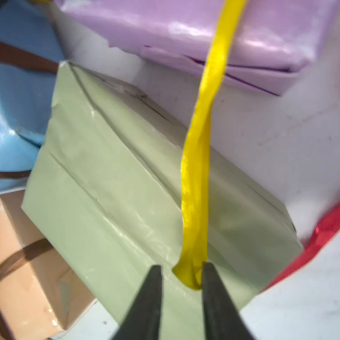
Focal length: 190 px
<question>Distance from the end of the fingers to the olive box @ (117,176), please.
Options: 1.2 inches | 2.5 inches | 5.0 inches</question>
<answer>2.5 inches</answer>
